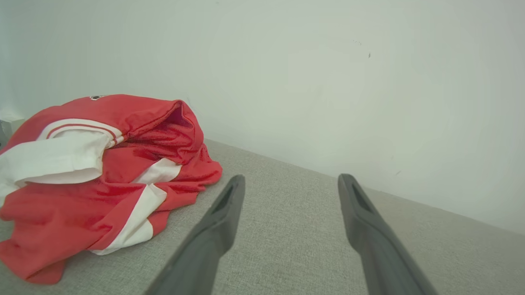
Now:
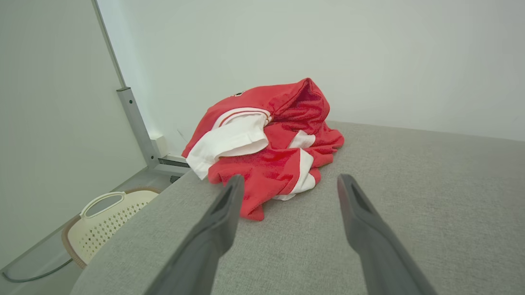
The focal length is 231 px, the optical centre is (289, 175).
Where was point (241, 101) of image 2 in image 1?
[88, 109]
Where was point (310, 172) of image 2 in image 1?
[150, 218]
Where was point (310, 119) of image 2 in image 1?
[179, 147]
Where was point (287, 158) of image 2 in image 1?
[126, 196]
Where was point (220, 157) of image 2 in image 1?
[27, 183]
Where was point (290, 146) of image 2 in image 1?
[139, 178]
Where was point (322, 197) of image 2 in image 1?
[156, 253]
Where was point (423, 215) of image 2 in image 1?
[265, 288]
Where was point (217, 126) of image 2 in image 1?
[43, 136]
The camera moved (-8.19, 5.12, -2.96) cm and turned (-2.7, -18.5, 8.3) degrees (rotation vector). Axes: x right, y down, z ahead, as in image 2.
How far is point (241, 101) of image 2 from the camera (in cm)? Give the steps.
Same point in image 1: (88, 109)
Lens distortion: too large to triangulate
Estimated depth ≈ 37.1 cm
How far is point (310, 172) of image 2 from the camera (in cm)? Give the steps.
Same point in image 1: (150, 218)
Lens distortion: small
Corrected for the turn = (150, 218) rotated by (2.7, 18.5, -8.3) degrees = (244, 214)
Parallax in x = 244 - 310 = -66 px
Pixels from centre = 244 - 289 = -45 px
Depth = (focal length · move right - pixels from centre · move ahead) / parallax = (231 · (-8.19) - (-45) · (-2.96)) / (-66) = (-1891.89 - 133.2) / (-66) = -2025.09 / (-66) = 30.7 cm
